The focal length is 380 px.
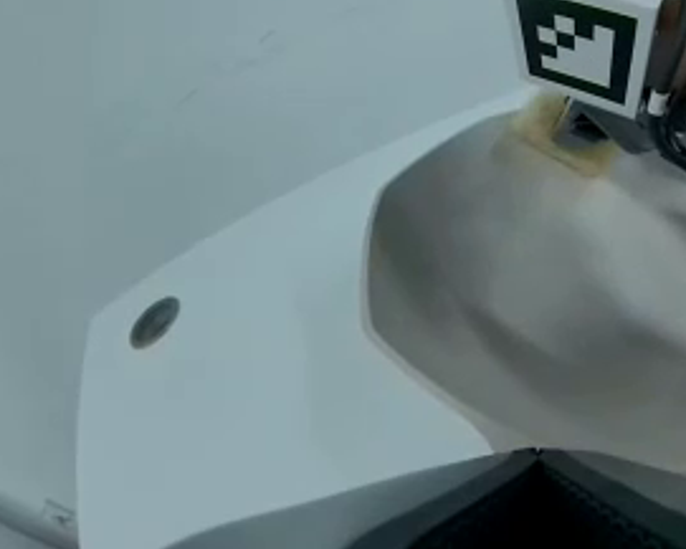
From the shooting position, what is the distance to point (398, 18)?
64.7cm

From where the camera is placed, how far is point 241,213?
74.6 cm

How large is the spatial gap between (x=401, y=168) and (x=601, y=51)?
366 millimetres

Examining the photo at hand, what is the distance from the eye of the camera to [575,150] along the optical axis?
0.848 ft

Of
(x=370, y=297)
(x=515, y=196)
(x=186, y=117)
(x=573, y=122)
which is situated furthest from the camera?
(x=186, y=117)

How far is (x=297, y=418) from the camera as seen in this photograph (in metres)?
0.286

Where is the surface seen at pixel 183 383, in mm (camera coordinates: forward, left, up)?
(363, 146, -94)

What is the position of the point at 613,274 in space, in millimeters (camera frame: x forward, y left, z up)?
(221, -185, 0)

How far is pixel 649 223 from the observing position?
0.739 feet

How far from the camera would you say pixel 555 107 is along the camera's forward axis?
0.847 ft

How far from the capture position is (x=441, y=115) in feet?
2.503

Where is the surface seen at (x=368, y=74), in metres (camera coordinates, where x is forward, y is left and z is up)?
(0.686, -0.025, 0.365)

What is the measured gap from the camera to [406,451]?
0.231 metres

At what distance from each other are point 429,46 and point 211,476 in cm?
75.2

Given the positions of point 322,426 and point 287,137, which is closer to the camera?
point 322,426

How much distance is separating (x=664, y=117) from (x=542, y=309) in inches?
5.82

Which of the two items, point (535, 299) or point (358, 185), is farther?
point (358, 185)

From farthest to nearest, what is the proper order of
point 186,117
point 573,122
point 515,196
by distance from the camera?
1. point 186,117
2. point 515,196
3. point 573,122

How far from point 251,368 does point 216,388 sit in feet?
0.117

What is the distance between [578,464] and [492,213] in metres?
0.234

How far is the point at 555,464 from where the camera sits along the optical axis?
80 mm

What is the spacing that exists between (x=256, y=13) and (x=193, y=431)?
59.6cm

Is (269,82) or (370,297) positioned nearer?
(370,297)
